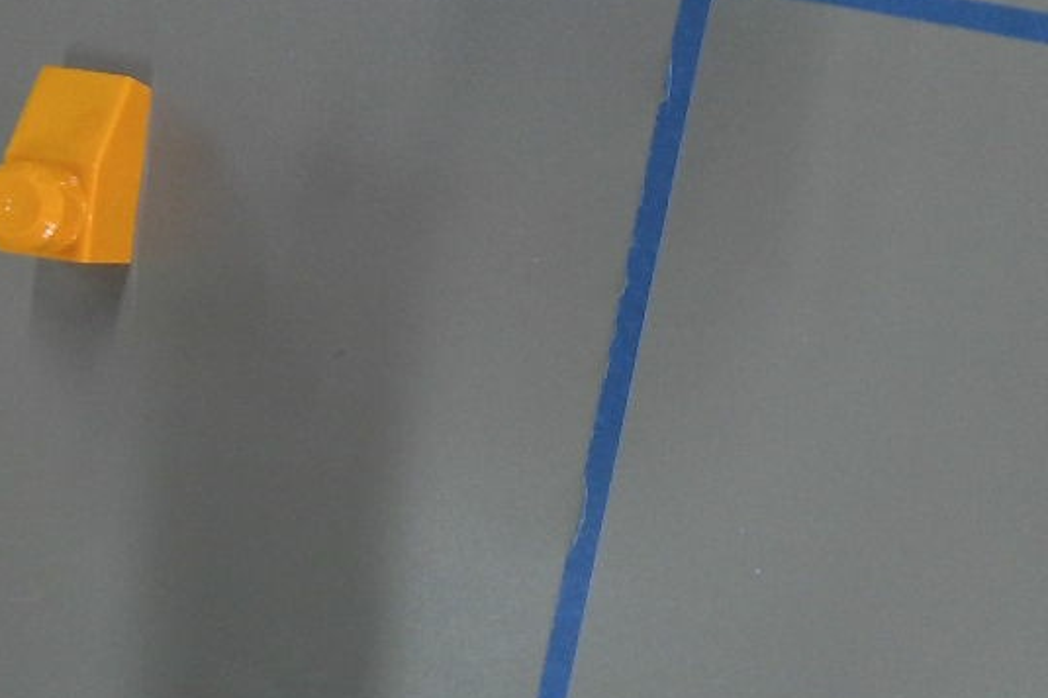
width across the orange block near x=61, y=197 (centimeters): 4.4
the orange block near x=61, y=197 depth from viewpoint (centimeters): 27.6
